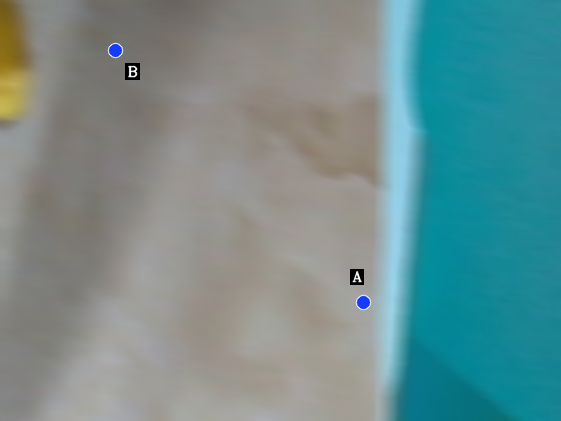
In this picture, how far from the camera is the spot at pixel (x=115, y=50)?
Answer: 34.7 cm
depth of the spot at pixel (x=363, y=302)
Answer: 19.9 cm
